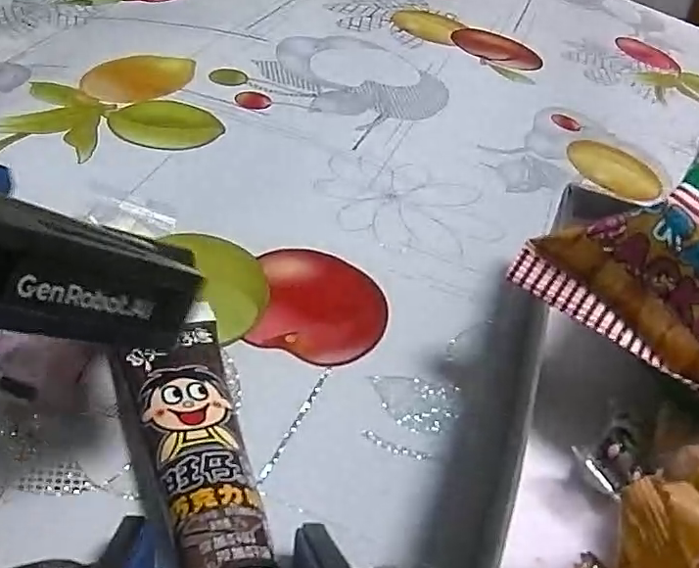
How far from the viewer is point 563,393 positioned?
21.9cm

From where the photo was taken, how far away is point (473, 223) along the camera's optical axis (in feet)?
0.955

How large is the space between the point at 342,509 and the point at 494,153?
212mm

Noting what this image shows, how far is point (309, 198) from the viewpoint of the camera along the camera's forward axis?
284 millimetres

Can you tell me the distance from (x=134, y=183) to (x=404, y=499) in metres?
0.163

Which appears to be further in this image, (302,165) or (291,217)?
(302,165)

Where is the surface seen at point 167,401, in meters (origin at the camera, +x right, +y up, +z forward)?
(-0.040, -0.026, 0.155)

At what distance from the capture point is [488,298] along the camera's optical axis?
0.842ft

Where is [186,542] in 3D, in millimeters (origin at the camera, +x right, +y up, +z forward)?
(-31, -51, 135)

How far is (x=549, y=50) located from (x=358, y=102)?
0.626 feet

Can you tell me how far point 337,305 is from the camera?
24.0 centimetres

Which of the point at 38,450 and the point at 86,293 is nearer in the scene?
the point at 86,293

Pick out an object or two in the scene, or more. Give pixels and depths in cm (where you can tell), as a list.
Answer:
- brown chocolate tube [201,463]: 14.5 cm
- grey tray [535,415]

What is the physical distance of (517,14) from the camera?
1.703 ft

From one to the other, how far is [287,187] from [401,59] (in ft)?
0.522

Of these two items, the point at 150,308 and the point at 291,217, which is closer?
the point at 150,308

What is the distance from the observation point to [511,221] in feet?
0.974

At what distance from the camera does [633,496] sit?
0.145m
